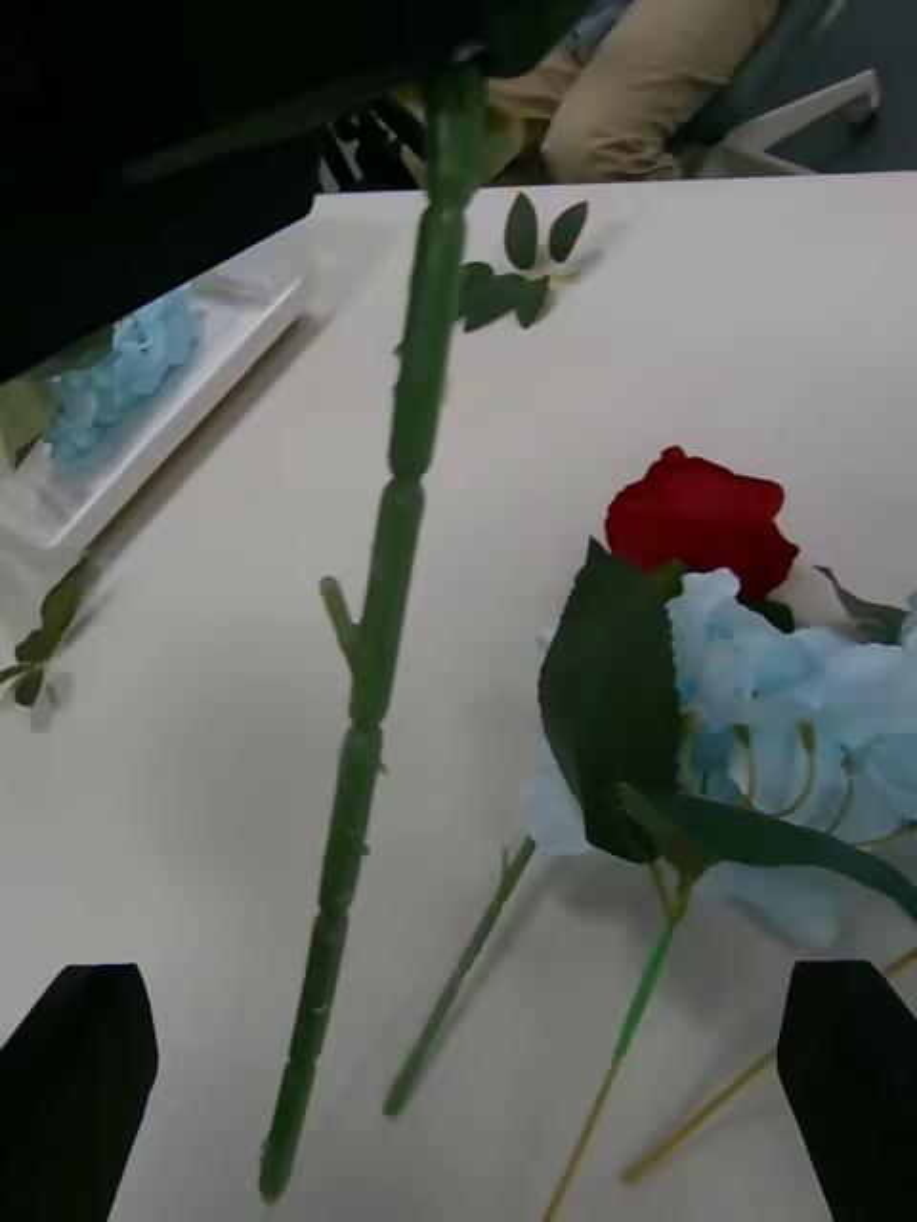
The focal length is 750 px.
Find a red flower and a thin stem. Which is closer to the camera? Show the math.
Red flower: at (702, 516), depth ≈ 31.5 cm
Thin stem: at (635, 1173), depth ≈ 25.9 cm
Compare the depths: 25.9 < 31.5
Closer: thin stem
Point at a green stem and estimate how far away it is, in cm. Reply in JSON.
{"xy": [415, 1062], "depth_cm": 31.0}
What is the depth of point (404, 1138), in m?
0.299
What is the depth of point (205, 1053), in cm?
35.9
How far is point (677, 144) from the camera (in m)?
1.137
